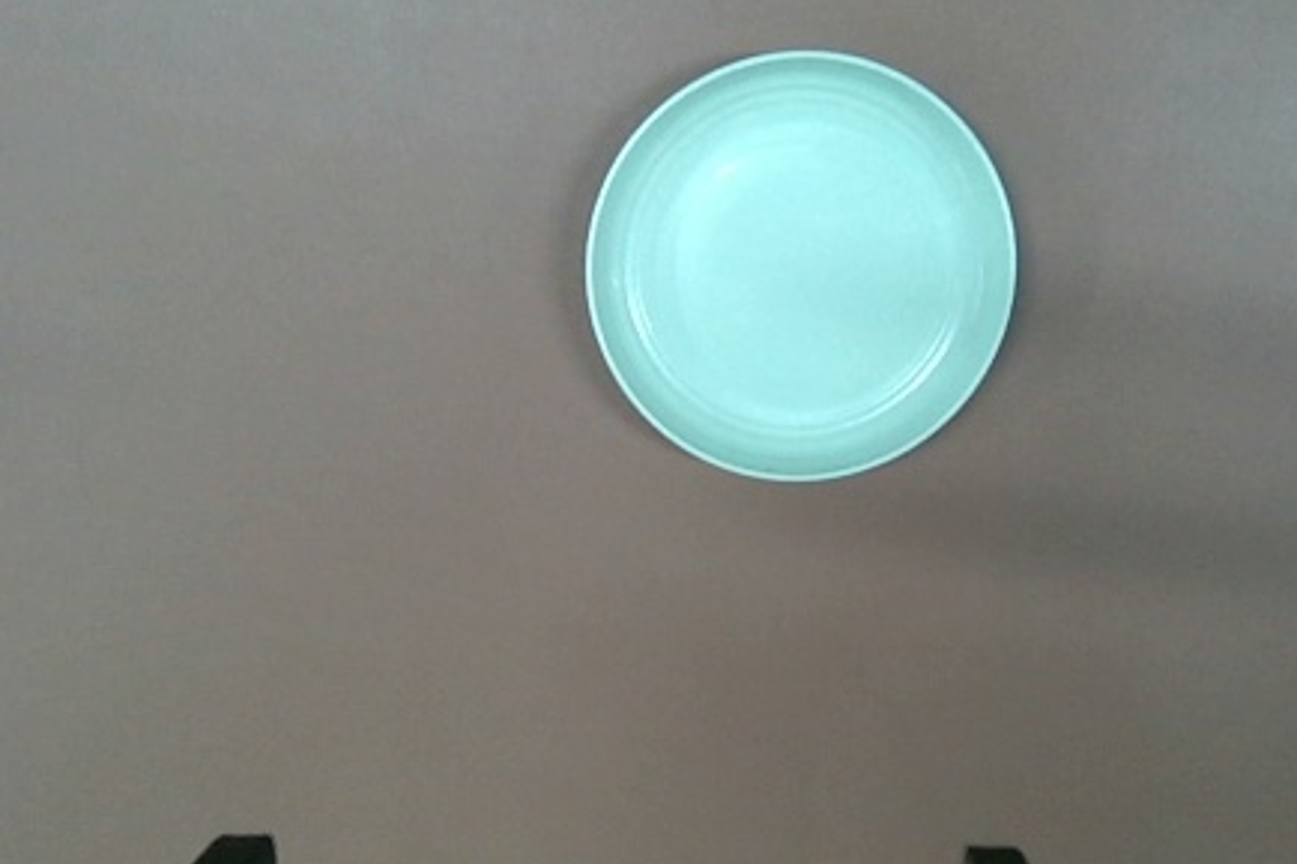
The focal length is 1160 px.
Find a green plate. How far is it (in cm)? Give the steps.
Location: (802, 264)
Edge pixels: (587, 266), (1014, 266)
Size in pixels = 1014 - 587 = 427 px
True size: about 19.8 cm
Distance from the camera = focal length * true size / size in pixels = 1160 * 19.8 / 427 = 53.8 cm
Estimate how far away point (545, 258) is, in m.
0.56
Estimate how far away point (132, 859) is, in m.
0.67
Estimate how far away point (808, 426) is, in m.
0.58
